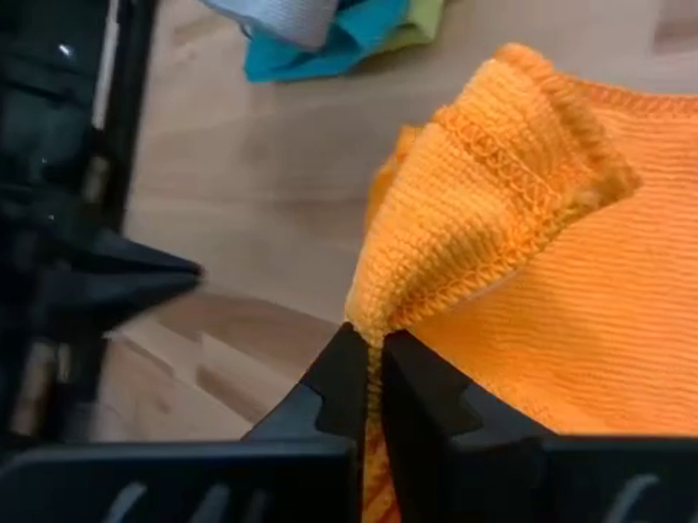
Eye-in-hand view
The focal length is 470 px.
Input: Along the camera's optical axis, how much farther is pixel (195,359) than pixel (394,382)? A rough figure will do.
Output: ~31 centimetres
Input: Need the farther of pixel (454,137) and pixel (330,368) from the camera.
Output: pixel (454,137)
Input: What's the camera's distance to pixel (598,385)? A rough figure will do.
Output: ~18 centimetres
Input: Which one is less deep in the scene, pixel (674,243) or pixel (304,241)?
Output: pixel (674,243)
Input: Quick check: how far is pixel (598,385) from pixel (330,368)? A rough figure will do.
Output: ~14 centimetres
